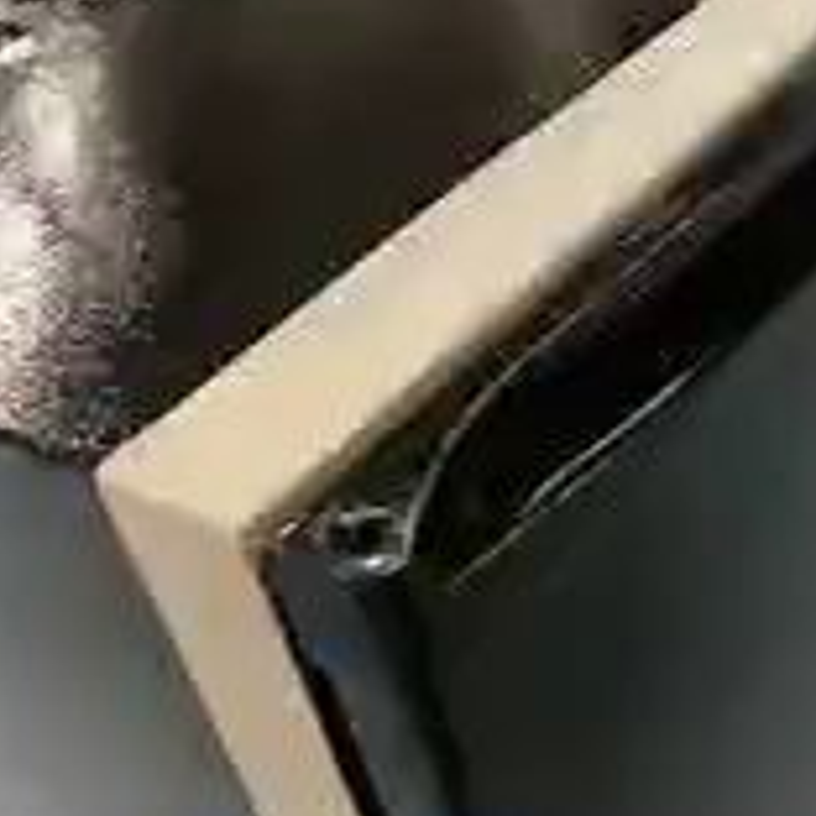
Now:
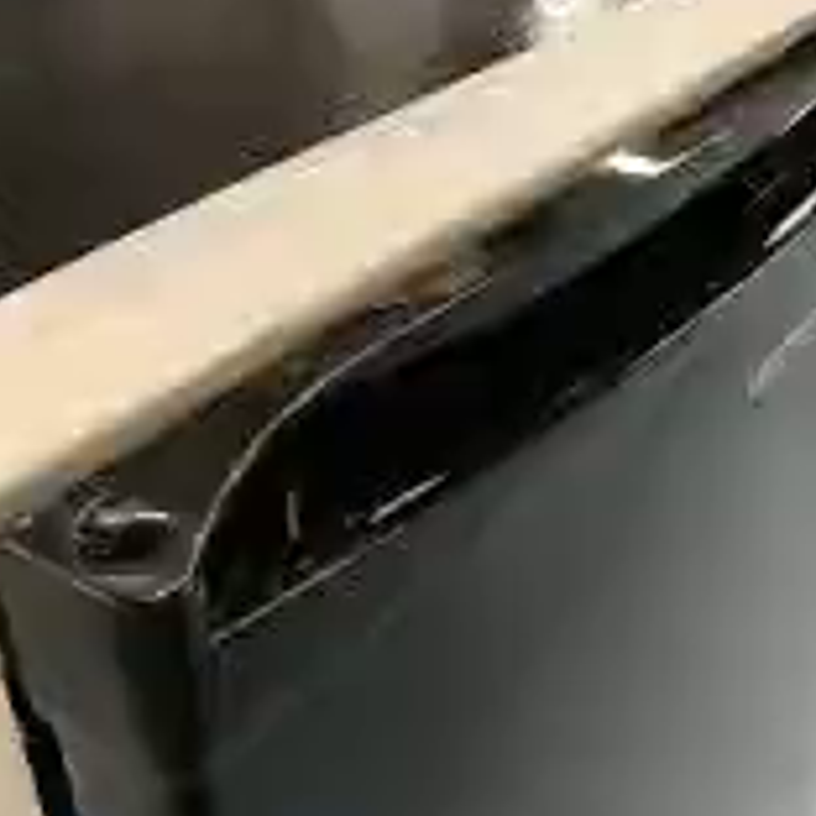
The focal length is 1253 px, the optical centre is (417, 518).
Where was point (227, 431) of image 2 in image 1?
[429, 434]
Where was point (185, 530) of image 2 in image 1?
[401, 519]
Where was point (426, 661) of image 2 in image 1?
[606, 594]
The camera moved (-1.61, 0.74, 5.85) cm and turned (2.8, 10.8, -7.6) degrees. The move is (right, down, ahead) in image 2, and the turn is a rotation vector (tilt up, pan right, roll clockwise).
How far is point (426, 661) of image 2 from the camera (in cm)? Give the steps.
Match in image 1: (606, 594)
Lens distortion: small
With the camera's turn undone = (606, 594) rotated by (-2.8, -10.8, 7.6) degrees = (354, 663)
Parallax in x = 354 - 426 = -72 px
Pixels from centre = 354 - 417 = -63 px
Depth = (focal length * move right - pixels from centre * move ahead) / parallax = (1253 * (-1.61) - (-63) * 5.85) / (-72) = (-2017.33 - (-368.55)) / (-72) = -1648.78 / (-72) = 22.9 cm
